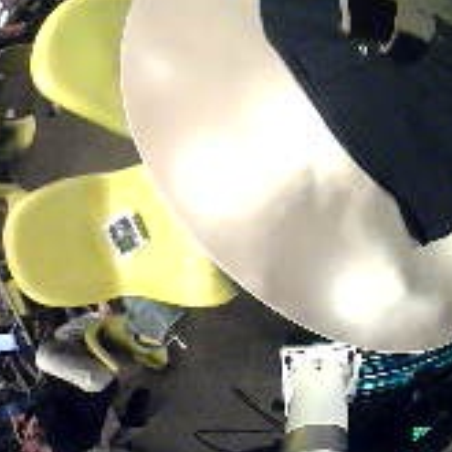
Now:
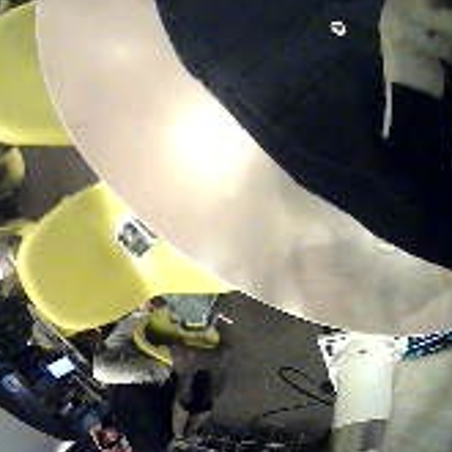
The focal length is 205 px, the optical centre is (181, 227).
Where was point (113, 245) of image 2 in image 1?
[101, 234]
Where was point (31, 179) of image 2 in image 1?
[34, 151]
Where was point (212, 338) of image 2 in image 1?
[161, 358]
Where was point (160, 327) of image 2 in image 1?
[113, 333]
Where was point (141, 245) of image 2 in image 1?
[128, 242]
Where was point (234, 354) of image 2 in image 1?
[178, 380]
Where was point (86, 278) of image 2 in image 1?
[66, 256]
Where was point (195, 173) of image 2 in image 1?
[225, 175]
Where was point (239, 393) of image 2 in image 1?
[172, 421]
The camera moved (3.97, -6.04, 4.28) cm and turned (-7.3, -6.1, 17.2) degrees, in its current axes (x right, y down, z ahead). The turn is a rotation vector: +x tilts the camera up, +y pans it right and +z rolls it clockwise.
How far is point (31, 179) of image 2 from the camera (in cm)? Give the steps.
Same point in image 1: (34, 151)
Lens distortion: too large to triangulate
Depth by eye ≈ 208.0 cm
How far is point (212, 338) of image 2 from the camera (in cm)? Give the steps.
Same point in image 1: (161, 358)
Lens distortion: too large to triangulate
Depth by eye ≈ 141.3 cm
